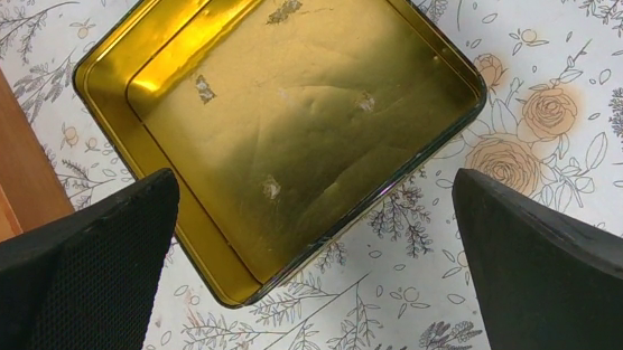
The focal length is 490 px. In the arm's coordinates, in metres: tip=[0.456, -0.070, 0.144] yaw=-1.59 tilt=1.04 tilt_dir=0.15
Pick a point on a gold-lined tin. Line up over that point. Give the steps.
Gold-lined tin: pixel (273, 82)
Spot straight below the gripper: (381, 185)
Error right in the picture ~ -0.065 m
Error up in the picture ~ 0.064 m
Picture right, in the arm's axes = (cos(yaw), sin(yaw)) = (cos(-1.59), sin(-1.59)) = (-0.019, -1.000)
Picture up, in the arm's axes = (-sin(yaw), cos(yaw)) = (1.000, -0.019)
Move = error right * picture right + error up * picture up = -0.065 * (-0.019, -1.000) + 0.064 * (1.000, -0.019) = (0.065, 0.064) m
Goal = tip + move = (0.456, -0.070) + (0.065, 0.064) = (0.521, -0.006) m
Length of the move = sqrt(0.065**2 + 0.064**2) = 0.091 m
Lined up already (within 0.02 m)? 0.091 >= 0.02, so no
